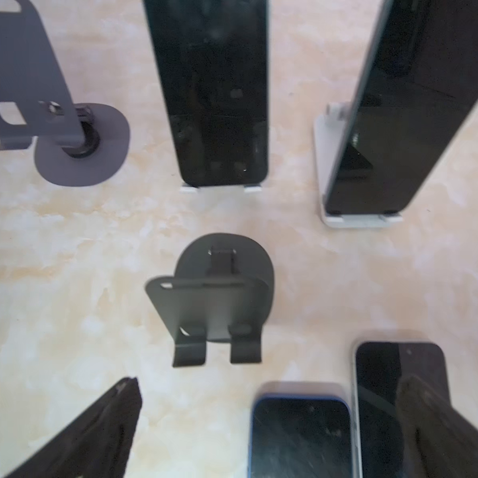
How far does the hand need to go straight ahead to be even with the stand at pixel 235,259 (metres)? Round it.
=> 0.13 metres
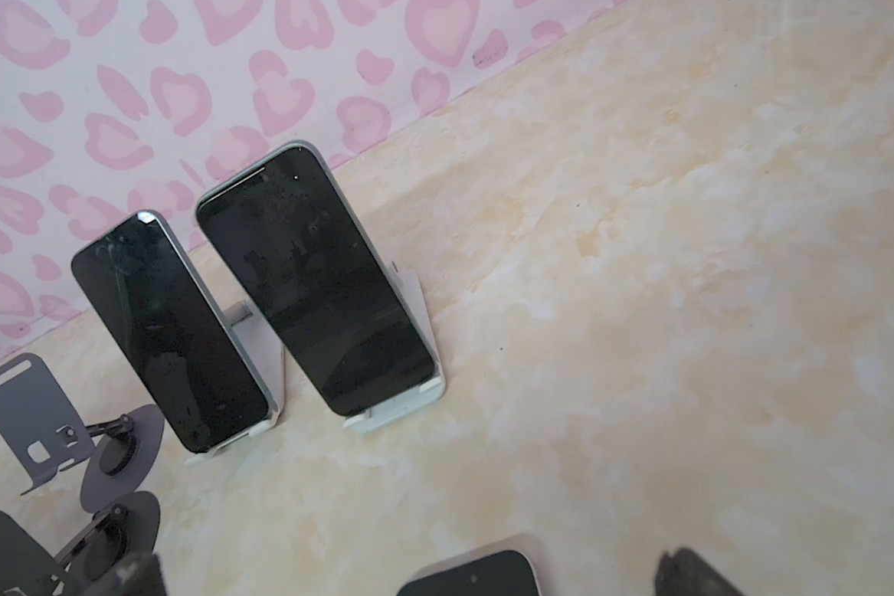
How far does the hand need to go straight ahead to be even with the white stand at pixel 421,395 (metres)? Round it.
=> 0.18 metres
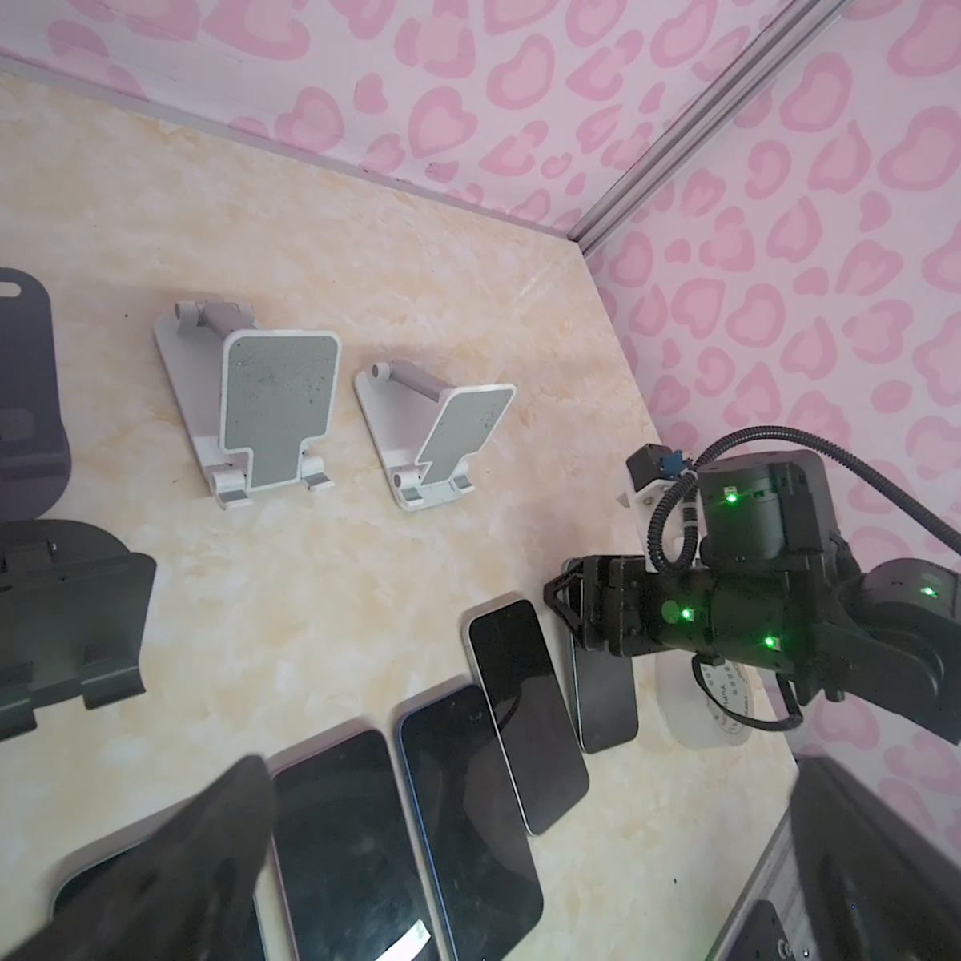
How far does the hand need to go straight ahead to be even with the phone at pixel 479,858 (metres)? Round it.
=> 0.14 metres
